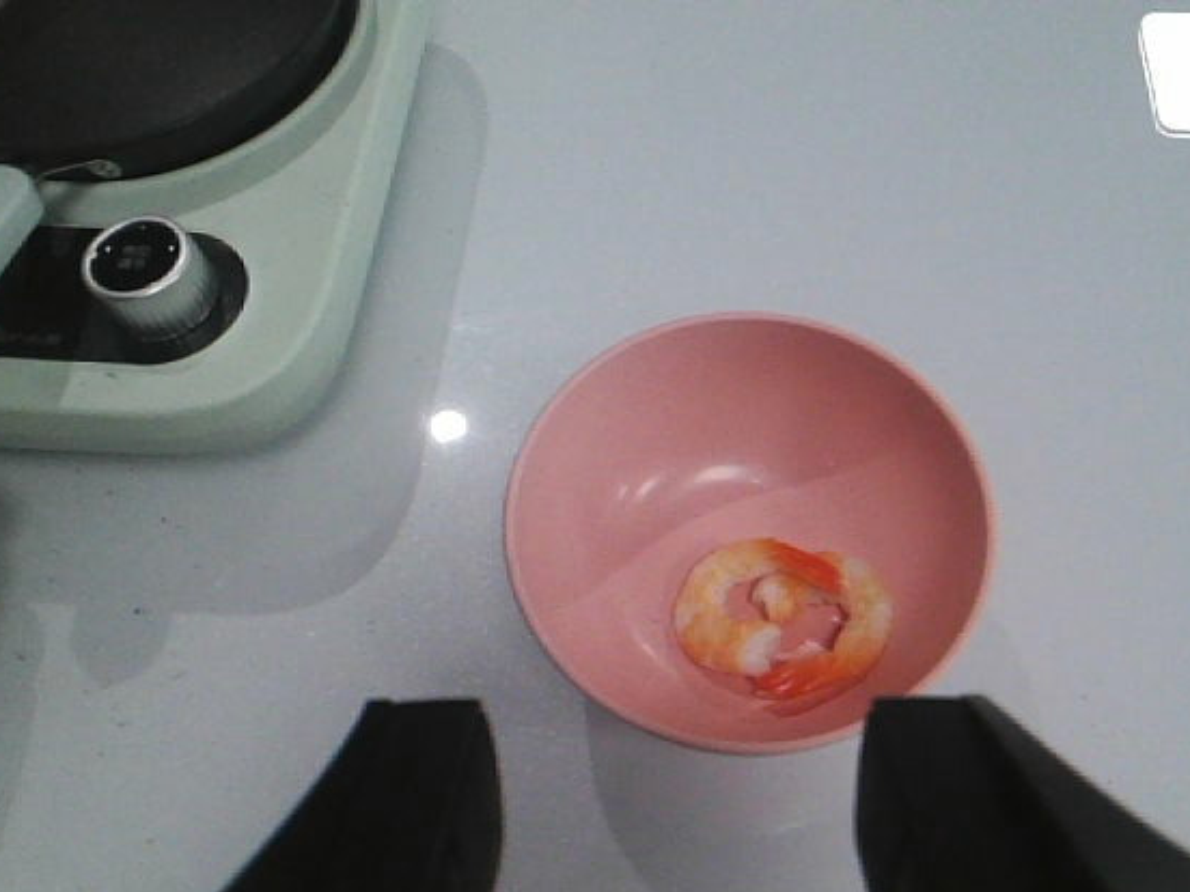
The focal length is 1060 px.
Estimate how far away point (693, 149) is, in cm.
43.8
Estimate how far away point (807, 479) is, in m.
0.342
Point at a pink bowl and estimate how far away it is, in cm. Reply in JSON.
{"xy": [734, 425], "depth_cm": 34.1}
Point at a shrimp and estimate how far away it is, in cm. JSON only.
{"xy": [718, 640], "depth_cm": 32.3}
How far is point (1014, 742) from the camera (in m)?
0.098
